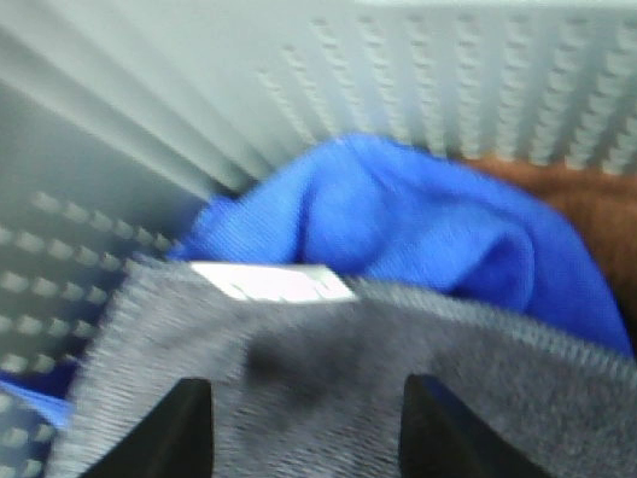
### In a straight line, how far is the towel near x=319, y=423 from the fingertips, in inches? Roughly is fine.
1

### What is the two-direction offset between the gripper axis and the brown cloth near x=619, y=229, in inches? Roughly is fine. Positive means left and down.
-4, -1

### Moving forward 1 inch along where it's aimed, does the hand stay short of the brown cloth near x=619, y=229?
yes

### How far must I push the gripper forward so the fingertips line up with the bright blue cloth near x=426, y=229, in inches? Roughly is fine.
2

### Check whether the end effector's approach axis comes within 0.87 inches of the bright blue cloth near x=426, y=229.
no

### How far does the camera sit from the white label near x=272, y=283, in inches? Roughly is fine.
6

